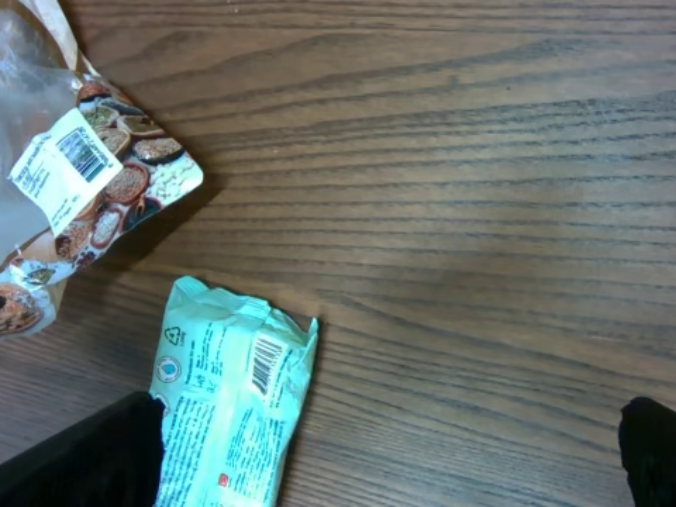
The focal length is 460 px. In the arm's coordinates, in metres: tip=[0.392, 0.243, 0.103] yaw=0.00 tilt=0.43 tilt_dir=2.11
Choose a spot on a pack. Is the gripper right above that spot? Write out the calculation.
Pack: at (231, 411)
Going straight down, the gripper lands at: (461, 316)
Gap right in the image ~ -0.104 m
Gap up in the image ~ -0.047 m
Image right, in the arm's axes = (cos(yaw), sin(yaw)) = (cos(0.00), sin(0.00)) = (1.000, 0.000)
Image up, in the arm's axes = (-sin(yaw), cos(yaw)) = (0.000, 1.000)
Move = gap right * image right + gap up * image up = -0.104 * (1.000, 0.000) + (-0.047) * (0.000, 1.000) = (-0.104, -0.047) m
Target = tip + move = (0.392, 0.243) + (-0.104, -0.047) = (0.288, 0.196) m
Distance to move = sqrt((-0.104)**2 + (-0.047)**2) = 0.114 m
Lined up (within 0.02 m)? 0.114 >= 0.02, so no
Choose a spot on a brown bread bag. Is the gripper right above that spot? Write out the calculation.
Brown bread bag: at (62, 183)
Going straight down, the gripper lands at: (461, 316)
Gap right in the image ~ -0.178 m
Gap up in the image ~ 0.058 m
Image right, in the arm's axes = (cos(yaw), sin(yaw)) = (cos(0.00), sin(0.00)) = (1.000, 0.000)
Image up, in the arm's axes = (-sin(yaw), cos(yaw)) = (0.000, 1.000)
Move = gap right * image right + gap up * image up = -0.178 * (1.000, 0.000) + 0.058 * (0.000, 1.000) = (-0.178, 0.058) m
Target = tip + move = (0.392, 0.243) + (-0.178, 0.058) = (0.214, 0.301) m
Distance to move = sqrt((-0.178)**2 + 0.058**2) = 0.187 m
Lined up (within 0.02 m)? 0.187 >= 0.02, so no
